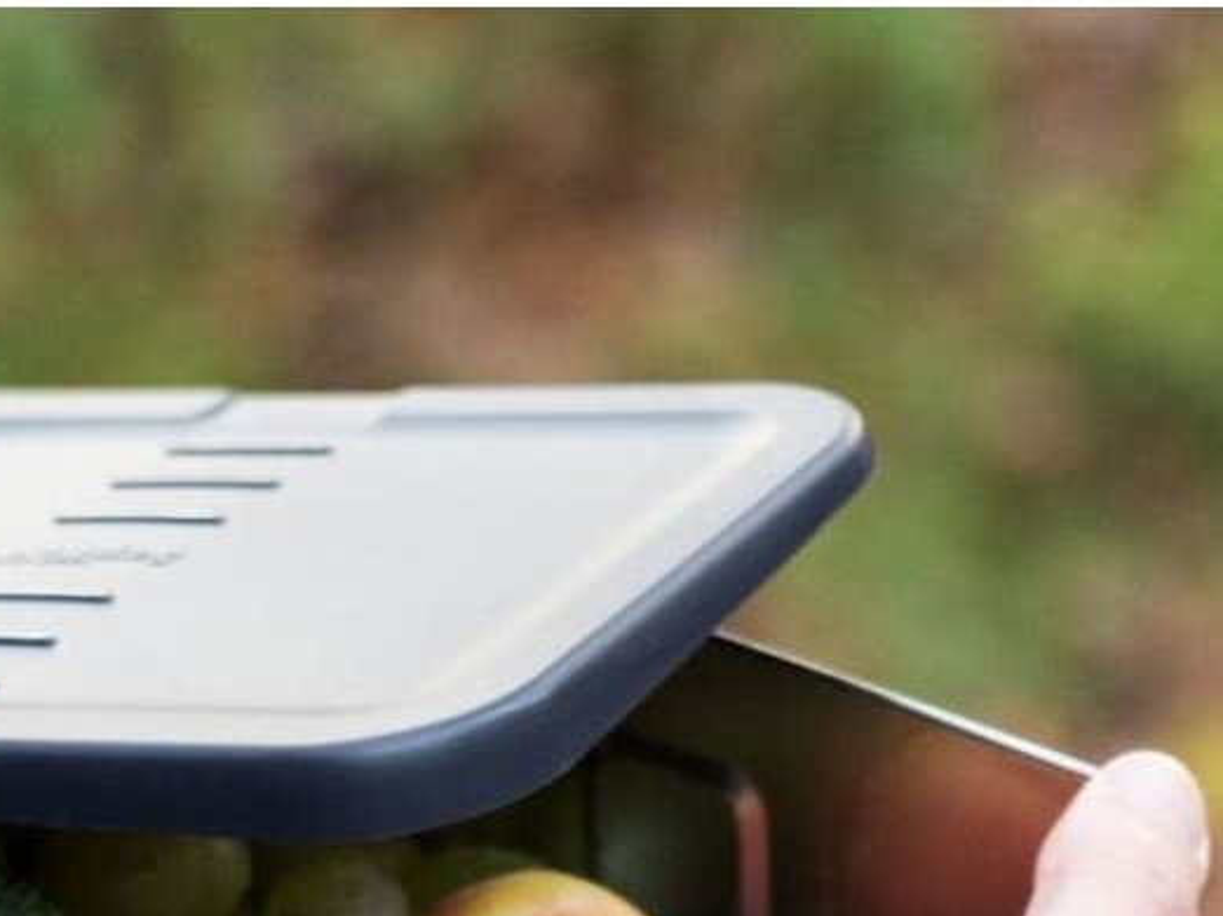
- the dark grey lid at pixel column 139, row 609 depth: 80.6 centimeters.
